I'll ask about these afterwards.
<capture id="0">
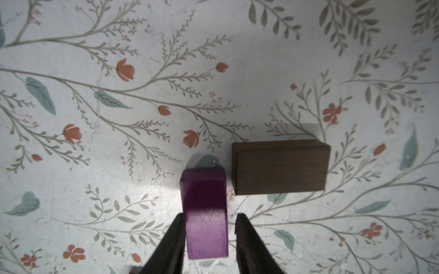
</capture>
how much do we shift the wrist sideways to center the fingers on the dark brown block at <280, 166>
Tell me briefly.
My estimate is 41 mm to the right.
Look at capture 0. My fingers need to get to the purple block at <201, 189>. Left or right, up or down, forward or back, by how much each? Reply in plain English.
8 mm to the left, 15 mm up and 9 mm forward to reach the purple block at <201, 189>.
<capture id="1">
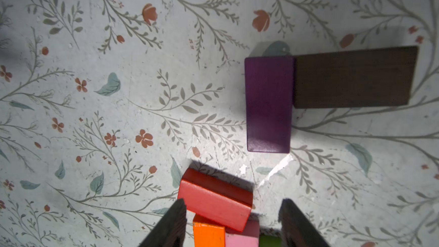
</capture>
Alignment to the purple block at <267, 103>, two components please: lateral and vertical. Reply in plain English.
Needs 19 mm to the right and 44 mm up to point at the purple block at <267, 103>.
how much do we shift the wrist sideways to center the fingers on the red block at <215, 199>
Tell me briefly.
17 mm to the left, more or less.
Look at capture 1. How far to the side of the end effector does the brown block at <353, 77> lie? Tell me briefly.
Roughly 64 mm to the right.
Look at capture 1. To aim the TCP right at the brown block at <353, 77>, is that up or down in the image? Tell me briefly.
Shift up.
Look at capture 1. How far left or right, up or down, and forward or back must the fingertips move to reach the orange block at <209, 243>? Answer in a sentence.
That's 24 mm to the left, 79 mm down and 24 mm forward.
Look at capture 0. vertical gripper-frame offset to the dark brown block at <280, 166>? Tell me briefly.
28 mm up in the wrist view.
